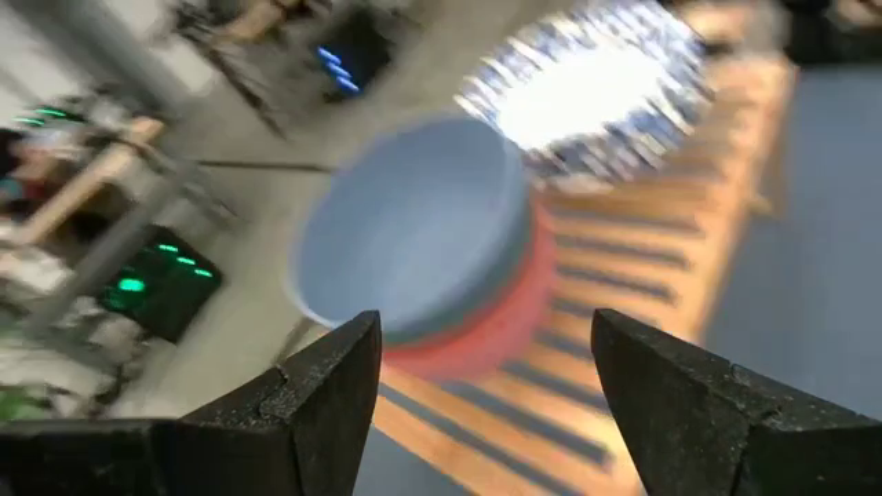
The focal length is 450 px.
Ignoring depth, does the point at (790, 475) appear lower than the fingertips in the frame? Yes.
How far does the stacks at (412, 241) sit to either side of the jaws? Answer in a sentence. That's 0.033 metres to the left.
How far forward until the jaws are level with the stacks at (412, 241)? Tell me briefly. Approximately 0.196 metres.
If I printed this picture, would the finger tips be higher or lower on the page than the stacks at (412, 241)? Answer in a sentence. In the picture, the finger tips appear lower than the stacks at (412, 241).
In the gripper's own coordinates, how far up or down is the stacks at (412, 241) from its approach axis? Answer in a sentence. Shift 0.043 metres down.
